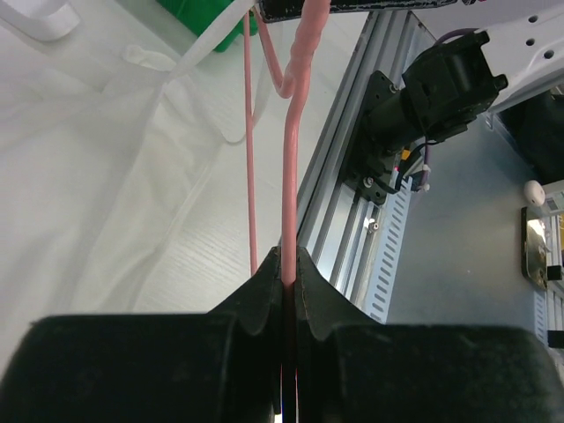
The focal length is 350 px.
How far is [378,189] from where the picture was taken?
0.42m

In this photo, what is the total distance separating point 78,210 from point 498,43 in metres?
0.38

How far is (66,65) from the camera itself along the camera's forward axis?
0.26 metres

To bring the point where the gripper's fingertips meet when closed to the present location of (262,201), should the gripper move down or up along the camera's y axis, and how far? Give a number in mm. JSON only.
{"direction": "up", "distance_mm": 29}

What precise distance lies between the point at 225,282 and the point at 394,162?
27.6 centimetres

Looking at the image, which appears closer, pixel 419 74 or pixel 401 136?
pixel 419 74

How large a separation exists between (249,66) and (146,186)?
0.17 meters

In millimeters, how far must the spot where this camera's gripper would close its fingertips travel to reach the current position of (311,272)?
37

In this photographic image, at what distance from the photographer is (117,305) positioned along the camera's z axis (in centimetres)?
23.8

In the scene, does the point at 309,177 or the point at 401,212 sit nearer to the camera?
the point at 309,177

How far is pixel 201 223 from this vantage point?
0.29 meters

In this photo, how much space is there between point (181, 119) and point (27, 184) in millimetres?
128

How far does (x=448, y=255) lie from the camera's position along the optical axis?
478 mm

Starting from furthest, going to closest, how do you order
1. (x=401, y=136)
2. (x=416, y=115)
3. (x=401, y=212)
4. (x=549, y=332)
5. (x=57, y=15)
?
(x=549, y=332)
(x=401, y=212)
(x=401, y=136)
(x=416, y=115)
(x=57, y=15)

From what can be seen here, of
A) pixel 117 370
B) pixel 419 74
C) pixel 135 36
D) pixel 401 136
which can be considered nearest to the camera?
pixel 117 370

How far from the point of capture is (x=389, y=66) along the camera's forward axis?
521 millimetres

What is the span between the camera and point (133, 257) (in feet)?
0.83

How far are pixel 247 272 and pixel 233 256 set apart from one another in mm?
20

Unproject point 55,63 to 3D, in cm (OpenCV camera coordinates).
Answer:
(-17.3, -11.1, 25.6)

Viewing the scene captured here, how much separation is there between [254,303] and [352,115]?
38.9 cm

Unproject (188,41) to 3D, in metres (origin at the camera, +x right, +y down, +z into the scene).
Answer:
(-0.095, -0.164, 0.329)

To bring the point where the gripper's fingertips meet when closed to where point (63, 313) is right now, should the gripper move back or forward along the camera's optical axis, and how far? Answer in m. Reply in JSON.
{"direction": "forward", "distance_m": 0.069}

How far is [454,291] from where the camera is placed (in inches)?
18.25

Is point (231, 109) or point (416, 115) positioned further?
point (416, 115)

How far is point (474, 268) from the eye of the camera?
19.95 inches

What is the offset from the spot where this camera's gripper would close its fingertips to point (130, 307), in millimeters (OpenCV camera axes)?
(-111, 49, 93)

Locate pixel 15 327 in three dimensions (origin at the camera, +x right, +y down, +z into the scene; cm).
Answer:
(-16.3, 6.9, 20.5)
